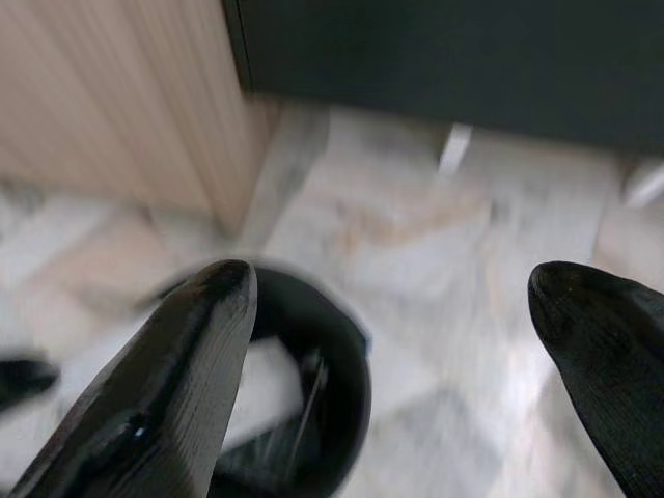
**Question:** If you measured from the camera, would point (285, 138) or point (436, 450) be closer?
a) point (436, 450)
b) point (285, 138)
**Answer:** a)

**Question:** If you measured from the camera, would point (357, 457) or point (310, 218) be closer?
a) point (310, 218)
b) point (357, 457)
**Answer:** b)

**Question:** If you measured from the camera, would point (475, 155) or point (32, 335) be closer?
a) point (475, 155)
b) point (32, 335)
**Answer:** b)

